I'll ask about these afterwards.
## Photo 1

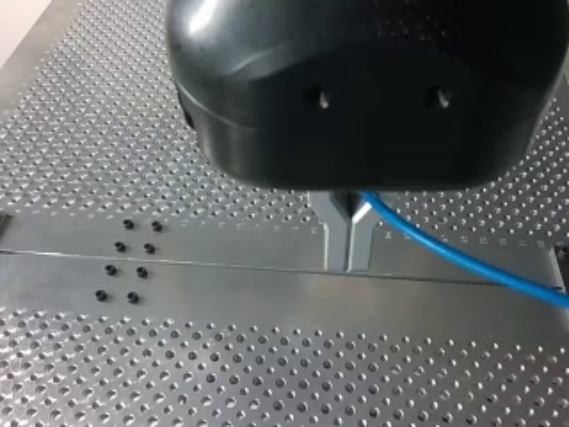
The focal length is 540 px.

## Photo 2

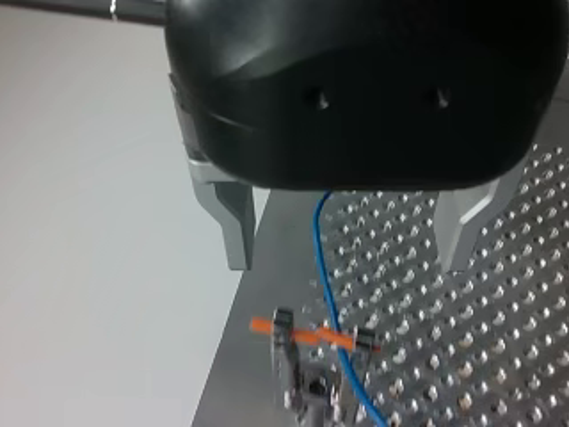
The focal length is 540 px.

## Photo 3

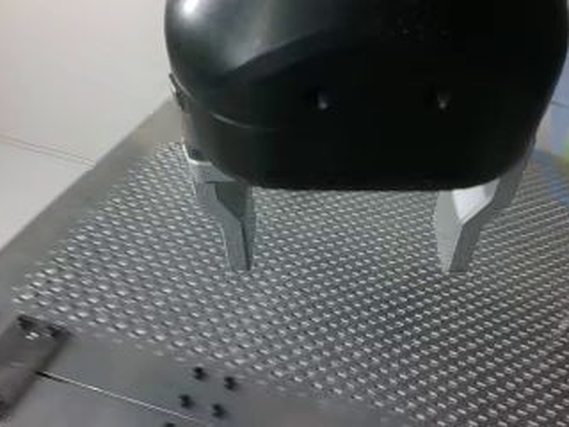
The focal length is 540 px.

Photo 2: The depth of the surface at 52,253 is 39.5 centimetres.
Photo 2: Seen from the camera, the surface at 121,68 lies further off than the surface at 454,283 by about 18.2 centimetres.
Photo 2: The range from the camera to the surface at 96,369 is 33.5 centimetres.
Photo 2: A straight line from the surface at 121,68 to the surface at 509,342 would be 43.1 centimetres long.
